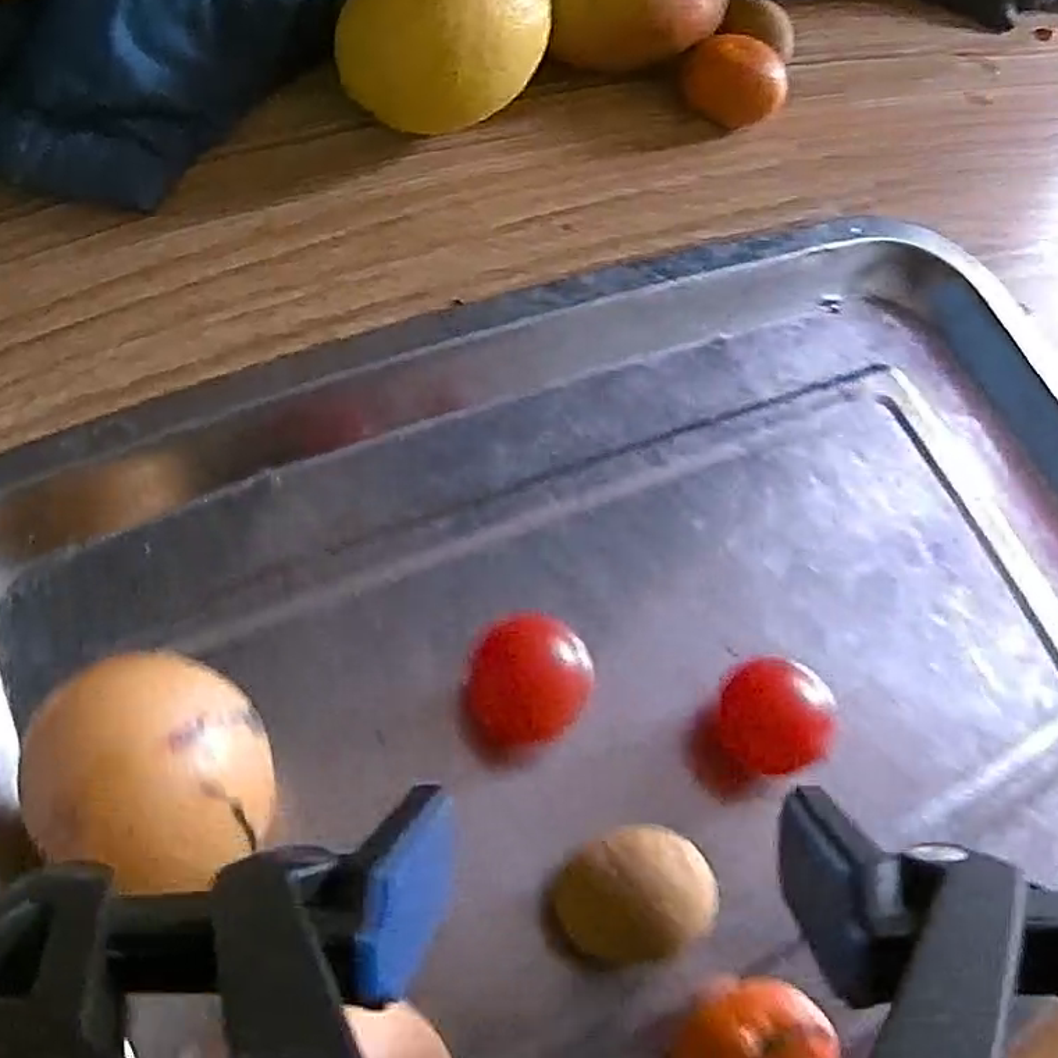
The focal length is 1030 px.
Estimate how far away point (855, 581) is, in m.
0.242
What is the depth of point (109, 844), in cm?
15.0
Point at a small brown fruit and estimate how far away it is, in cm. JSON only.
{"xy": [634, 897], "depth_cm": 18.0}
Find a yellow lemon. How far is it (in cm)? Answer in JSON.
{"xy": [441, 38], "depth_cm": 24.2}
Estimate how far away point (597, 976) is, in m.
0.190
